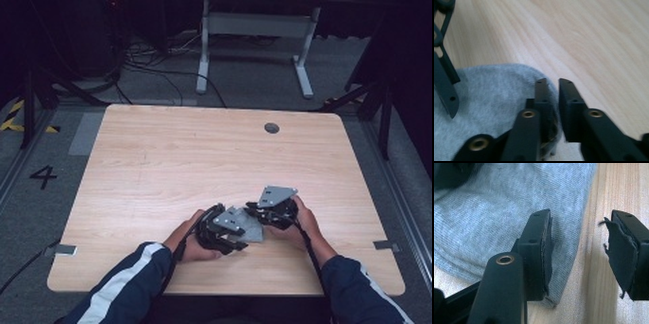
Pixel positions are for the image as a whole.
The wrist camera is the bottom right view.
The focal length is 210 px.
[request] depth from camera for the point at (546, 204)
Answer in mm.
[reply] Looks like 102 millimetres.
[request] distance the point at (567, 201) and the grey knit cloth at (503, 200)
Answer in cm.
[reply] Estimated: 3.2 centimetres.
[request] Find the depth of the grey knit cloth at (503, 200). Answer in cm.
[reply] It's roughly 10.2 centimetres from the lens.
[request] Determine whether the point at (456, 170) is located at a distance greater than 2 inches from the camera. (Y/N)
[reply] Y
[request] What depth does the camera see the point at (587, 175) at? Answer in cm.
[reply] It's 11.0 centimetres away.
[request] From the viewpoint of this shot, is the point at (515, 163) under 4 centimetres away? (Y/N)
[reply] N
